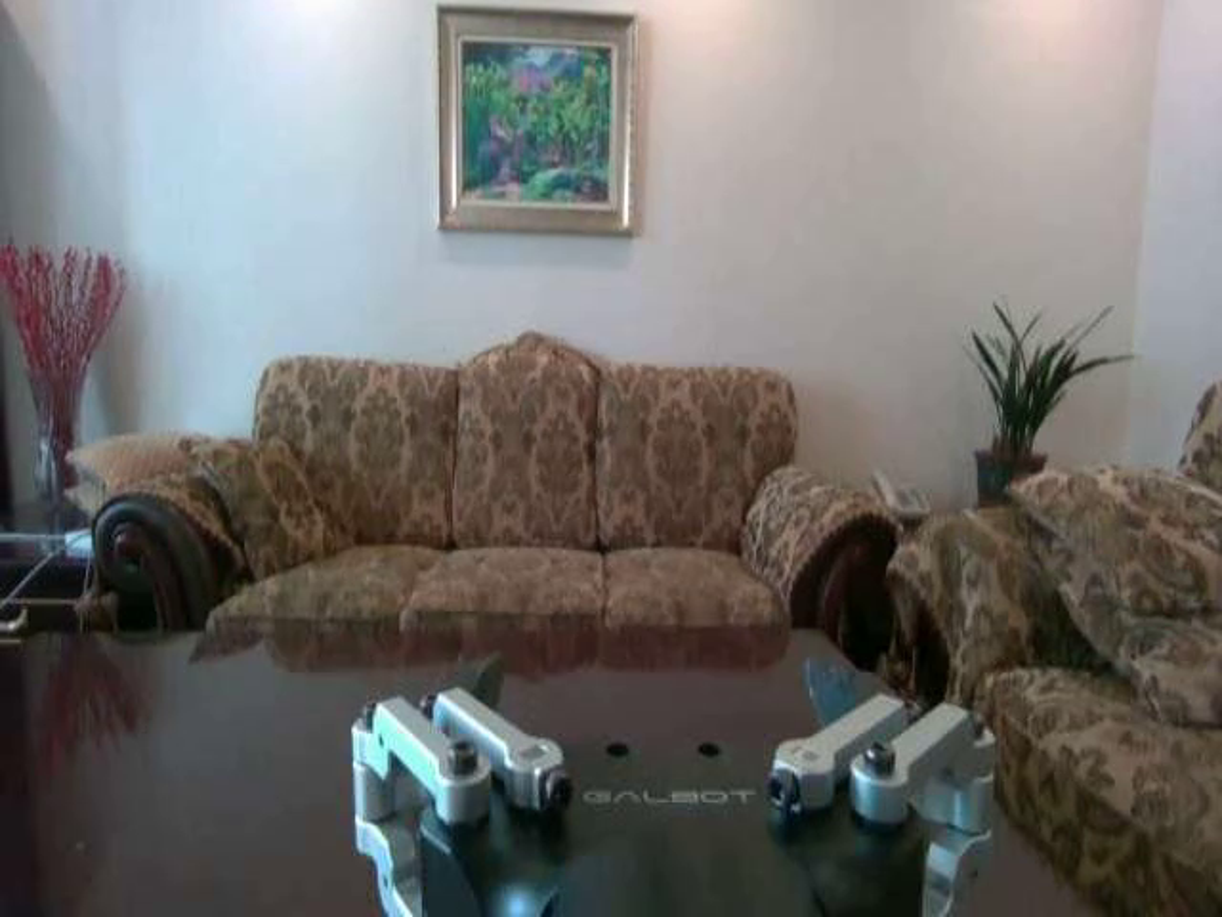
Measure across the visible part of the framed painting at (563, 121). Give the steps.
Physical size ~ 80.1 cm
Edge pixels: (440, 121), (634, 121)
Size in pixels = 634 - 440 = 194 px
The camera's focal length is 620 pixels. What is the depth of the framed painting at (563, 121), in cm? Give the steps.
Depth = focal length * physical size / size in pixels = 620 * 80.1 / 194 = 256.0 cm
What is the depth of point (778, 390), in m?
2.388
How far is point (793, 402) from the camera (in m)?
2.405
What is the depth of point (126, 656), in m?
1.259
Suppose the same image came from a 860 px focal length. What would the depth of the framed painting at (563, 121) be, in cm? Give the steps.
Depth = focal length * physical size / size in pixels = 860 * 80.1 / 194 = 355.1 cm
